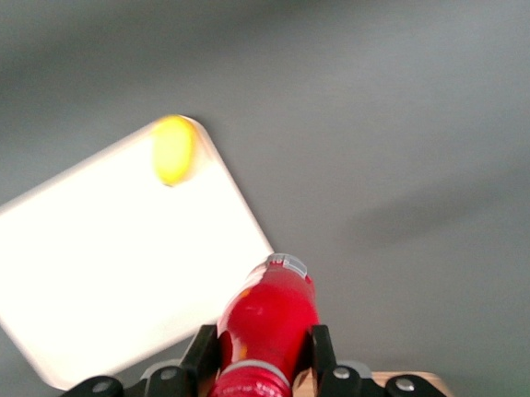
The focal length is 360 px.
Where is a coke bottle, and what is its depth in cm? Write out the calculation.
Location: (264, 328)
Opposite edges: (219, 343), (301, 357)
Apparent span = √((301 − 219)² + (357 − 343)²) = 83 px
Physical span ≈ 3.2 cm
Distance from the camera = focal length × physical span ÷ apparent span = 360 × 3.2 ÷ 83 = 13.9 cm
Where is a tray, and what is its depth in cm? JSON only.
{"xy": [101, 258], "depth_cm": 47.7}
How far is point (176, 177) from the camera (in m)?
0.42
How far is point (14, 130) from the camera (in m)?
0.45
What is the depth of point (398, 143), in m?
0.46
